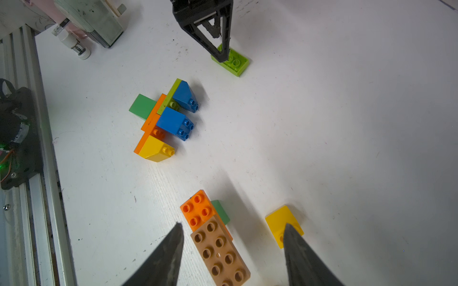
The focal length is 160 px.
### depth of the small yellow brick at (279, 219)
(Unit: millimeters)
196 mm

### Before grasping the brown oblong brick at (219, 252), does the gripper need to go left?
yes

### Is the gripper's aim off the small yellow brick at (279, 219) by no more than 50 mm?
no

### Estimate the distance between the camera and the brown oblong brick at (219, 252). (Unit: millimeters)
162 mm

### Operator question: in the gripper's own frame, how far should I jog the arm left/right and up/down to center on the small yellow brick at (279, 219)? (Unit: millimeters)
right 60 mm and down 78 mm

